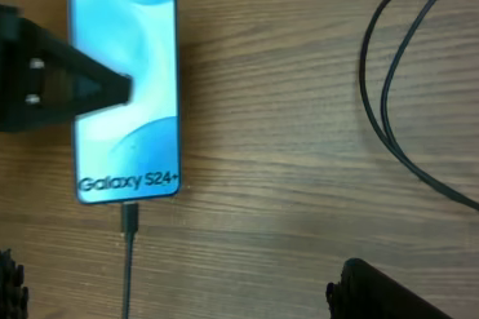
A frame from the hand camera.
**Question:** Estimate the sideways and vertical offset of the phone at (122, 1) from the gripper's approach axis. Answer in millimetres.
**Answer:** 45 mm left, 30 mm up

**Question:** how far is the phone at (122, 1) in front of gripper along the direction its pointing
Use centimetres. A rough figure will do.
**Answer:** 22 cm

